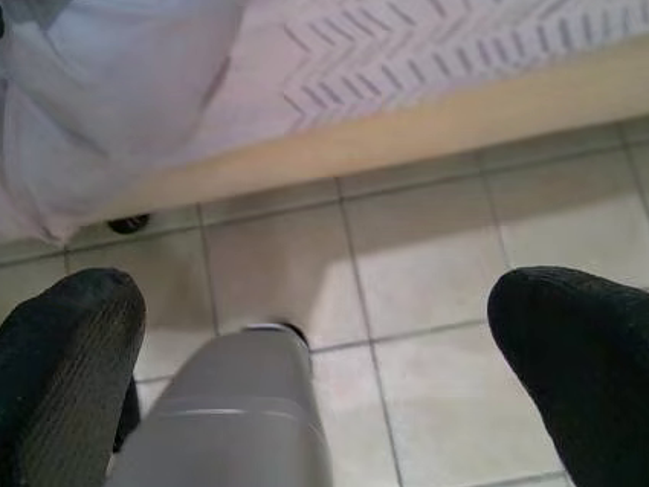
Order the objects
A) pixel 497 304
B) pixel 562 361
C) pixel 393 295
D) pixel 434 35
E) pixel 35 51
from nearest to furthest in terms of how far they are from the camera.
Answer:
pixel 562 361
pixel 497 304
pixel 35 51
pixel 434 35
pixel 393 295

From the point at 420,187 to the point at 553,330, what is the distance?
0.701 metres

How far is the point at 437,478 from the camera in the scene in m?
0.710

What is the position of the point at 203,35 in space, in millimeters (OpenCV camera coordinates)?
(-80, -137, 403)

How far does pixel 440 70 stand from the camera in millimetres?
507

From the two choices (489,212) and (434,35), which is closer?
(434,35)

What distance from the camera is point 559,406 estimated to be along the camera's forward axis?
3.51 inches

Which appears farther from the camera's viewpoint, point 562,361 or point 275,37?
point 275,37

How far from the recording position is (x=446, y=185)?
0.781 m

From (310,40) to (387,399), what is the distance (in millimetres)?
445

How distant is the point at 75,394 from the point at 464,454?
70.8 centimetres

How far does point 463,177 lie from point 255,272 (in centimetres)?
28.4

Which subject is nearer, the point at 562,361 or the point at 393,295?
the point at 562,361

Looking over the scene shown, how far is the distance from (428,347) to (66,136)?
48.0 centimetres

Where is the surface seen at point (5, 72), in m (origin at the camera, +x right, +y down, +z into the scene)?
(-0.196, -0.105, 0.367)

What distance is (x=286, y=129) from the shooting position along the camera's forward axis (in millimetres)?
535

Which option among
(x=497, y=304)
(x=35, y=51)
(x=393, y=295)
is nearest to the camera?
(x=497, y=304)

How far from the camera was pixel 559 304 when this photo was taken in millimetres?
89

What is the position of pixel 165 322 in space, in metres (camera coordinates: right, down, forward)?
(-0.194, 0.097, 0.746)

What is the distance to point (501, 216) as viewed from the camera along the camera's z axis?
77.2 cm

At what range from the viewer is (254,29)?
1.354 feet

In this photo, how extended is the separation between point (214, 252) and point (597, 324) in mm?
706

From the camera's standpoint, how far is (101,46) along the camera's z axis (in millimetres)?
385
